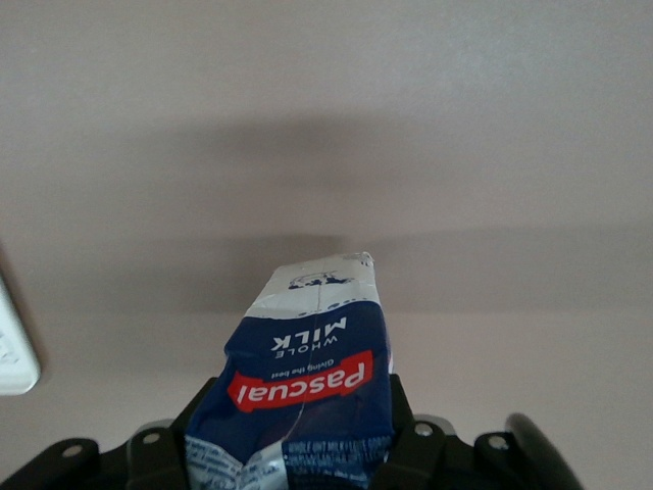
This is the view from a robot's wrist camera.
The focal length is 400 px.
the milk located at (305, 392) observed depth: 137 millimeters.
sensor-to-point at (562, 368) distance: 393 millimeters.
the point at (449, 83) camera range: 313 millimeters.
